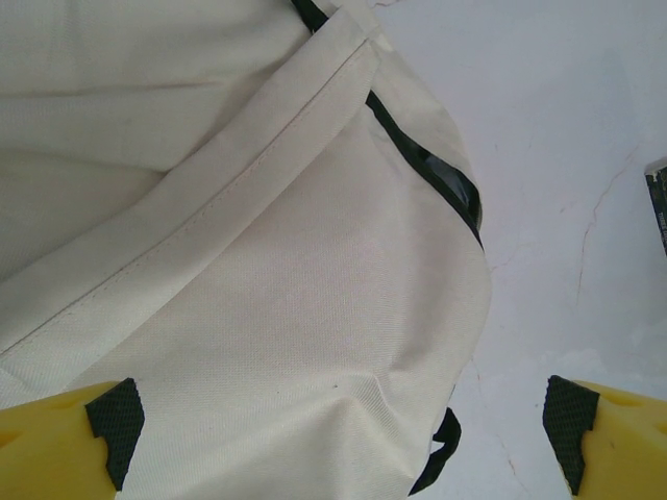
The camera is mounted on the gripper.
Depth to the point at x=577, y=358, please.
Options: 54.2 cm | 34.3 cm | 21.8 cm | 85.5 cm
34.3 cm
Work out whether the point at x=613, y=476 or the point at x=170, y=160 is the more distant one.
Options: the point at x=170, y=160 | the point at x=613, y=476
the point at x=170, y=160
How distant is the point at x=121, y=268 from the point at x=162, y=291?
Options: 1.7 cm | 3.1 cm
1.7 cm
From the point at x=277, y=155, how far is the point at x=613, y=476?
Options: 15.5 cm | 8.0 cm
15.5 cm
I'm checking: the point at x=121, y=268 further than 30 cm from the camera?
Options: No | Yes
No
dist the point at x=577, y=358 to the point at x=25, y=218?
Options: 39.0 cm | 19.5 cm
39.0 cm
